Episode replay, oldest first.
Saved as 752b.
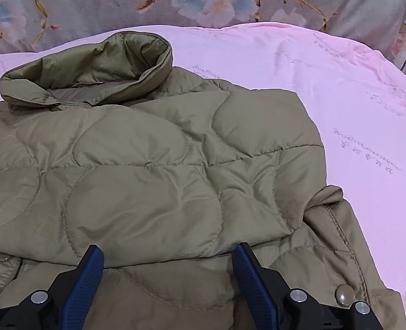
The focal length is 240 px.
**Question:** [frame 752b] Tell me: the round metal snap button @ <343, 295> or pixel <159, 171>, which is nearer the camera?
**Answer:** round metal snap button @ <343, 295>

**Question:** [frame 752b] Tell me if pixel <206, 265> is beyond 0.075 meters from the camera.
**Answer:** Yes

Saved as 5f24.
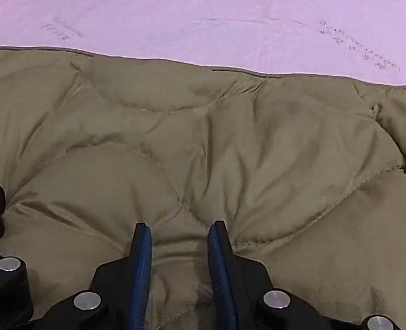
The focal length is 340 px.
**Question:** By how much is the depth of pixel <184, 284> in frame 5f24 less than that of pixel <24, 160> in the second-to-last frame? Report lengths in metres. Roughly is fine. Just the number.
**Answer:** 0.04

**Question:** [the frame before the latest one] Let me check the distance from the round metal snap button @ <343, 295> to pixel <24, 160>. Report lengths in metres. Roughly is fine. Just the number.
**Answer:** 0.23

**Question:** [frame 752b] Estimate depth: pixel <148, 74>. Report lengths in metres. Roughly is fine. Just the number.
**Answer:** 0.23

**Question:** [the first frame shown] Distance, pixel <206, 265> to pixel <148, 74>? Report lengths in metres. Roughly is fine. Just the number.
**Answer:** 0.20

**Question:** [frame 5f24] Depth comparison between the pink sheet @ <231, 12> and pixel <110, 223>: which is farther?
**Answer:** pink sheet @ <231, 12>

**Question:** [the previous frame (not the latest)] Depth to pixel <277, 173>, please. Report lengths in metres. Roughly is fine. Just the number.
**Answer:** 0.15

